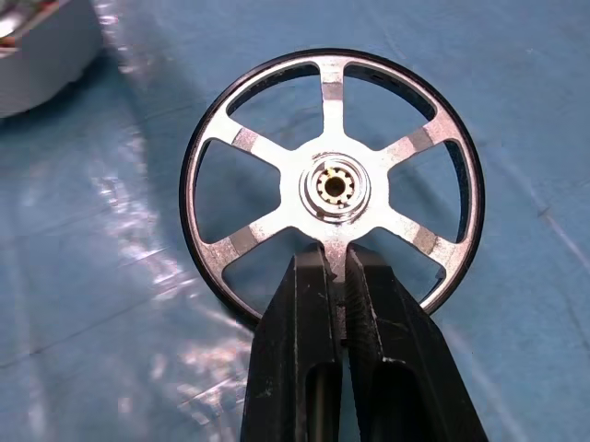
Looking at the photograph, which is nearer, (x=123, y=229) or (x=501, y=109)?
(x=123, y=229)

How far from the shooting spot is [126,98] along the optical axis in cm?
15.1

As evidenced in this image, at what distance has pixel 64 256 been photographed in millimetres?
124

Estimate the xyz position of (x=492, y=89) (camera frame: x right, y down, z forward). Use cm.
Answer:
(9.9, -6.6, 17.7)

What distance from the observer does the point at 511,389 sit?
115 mm

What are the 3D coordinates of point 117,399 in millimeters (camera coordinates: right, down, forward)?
(-52, 53, 108)

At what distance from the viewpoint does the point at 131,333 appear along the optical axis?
0.378 ft

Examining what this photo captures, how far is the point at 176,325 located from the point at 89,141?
79mm

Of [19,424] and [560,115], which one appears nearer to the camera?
[19,424]

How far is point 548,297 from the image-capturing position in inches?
5.17

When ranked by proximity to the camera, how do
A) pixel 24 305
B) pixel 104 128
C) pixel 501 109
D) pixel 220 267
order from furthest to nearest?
pixel 501 109
pixel 104 128
pixel 24 305
pixel 220 267

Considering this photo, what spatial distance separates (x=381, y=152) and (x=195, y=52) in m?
0.12

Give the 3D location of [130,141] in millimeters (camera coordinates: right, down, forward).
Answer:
(-62, -32, 140)

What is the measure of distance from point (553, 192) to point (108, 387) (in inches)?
7.14

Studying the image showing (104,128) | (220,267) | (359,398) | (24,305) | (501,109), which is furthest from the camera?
(501,109)

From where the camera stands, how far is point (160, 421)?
10.6 cm

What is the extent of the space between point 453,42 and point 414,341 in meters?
0.19

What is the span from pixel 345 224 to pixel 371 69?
4.5 cm

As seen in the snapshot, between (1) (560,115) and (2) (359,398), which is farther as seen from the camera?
(1) (560,115)

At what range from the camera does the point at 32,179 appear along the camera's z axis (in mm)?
132

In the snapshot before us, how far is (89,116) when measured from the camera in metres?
0.14

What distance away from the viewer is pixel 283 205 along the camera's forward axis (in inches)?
3.94

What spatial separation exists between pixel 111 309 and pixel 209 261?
4.6 cm
